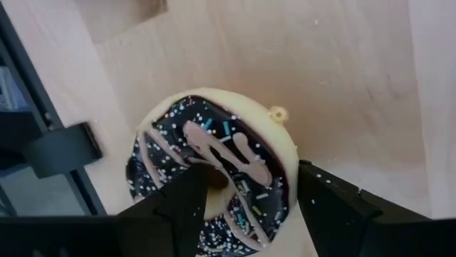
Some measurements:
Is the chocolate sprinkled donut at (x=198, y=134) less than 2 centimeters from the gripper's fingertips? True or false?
false
